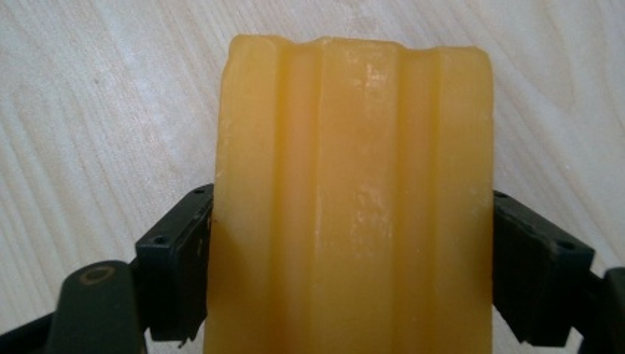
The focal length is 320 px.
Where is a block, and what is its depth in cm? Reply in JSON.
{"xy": [354, 133], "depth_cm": 7.5}
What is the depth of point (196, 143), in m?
0.112
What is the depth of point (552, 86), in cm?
11.7
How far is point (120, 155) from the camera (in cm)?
11.1
